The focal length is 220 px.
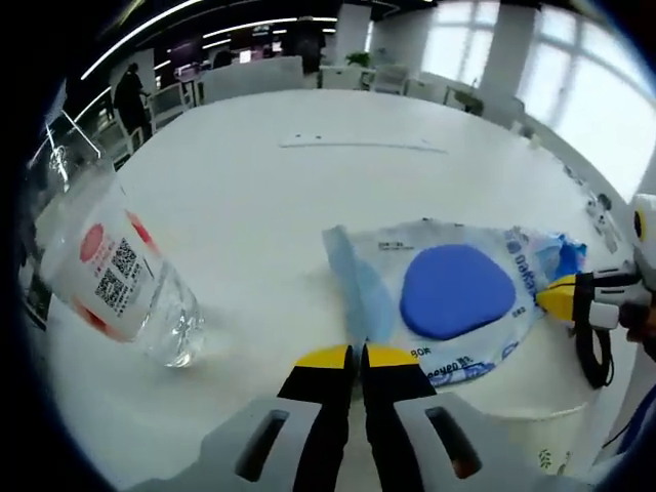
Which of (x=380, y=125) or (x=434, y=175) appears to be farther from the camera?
(x=380, y=125)

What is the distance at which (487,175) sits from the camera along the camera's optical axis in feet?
1.022

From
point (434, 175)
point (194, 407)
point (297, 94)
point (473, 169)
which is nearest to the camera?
point (194, 407)

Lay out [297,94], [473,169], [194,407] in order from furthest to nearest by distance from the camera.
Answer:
[297,94]
[473,169]
[194,407]

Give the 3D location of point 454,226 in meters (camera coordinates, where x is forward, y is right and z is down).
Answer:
(0.183, 0.097, -0.024)

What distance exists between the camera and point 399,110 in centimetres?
51.7

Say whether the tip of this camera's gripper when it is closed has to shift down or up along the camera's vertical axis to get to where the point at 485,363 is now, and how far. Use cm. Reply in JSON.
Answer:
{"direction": "down", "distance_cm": 2.5}

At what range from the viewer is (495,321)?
0.436 feet

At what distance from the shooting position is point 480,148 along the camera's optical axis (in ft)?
1.361

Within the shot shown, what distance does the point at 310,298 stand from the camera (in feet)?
0.470

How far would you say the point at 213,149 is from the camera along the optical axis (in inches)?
11.11

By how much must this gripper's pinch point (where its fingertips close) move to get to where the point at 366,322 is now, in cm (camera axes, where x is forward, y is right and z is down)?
(0.3, 1.3, -0.8)

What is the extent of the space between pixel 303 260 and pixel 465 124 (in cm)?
74.0

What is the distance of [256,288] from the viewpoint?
0.144 metres

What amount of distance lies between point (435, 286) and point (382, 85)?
3.094 meters

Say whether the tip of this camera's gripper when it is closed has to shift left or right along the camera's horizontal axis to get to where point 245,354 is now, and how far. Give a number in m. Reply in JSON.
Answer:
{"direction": "left", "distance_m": 0.062}

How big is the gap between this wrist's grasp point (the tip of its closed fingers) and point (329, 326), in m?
0.013

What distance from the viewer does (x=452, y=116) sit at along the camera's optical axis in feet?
2.029

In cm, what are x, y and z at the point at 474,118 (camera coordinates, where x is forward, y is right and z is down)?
(73.1, 56.8, -61.0)

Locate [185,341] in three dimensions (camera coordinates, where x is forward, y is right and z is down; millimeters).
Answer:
(91, -95, 52)

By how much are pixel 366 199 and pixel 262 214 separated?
4.09 inches

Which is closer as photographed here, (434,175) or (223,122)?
(434,175)

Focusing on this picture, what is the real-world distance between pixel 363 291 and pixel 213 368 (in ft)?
0.367

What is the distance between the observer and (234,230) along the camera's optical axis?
0.175 meters

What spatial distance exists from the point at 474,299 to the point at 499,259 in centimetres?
6.1

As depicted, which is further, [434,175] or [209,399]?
[434,175]

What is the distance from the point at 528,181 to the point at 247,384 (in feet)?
1.914
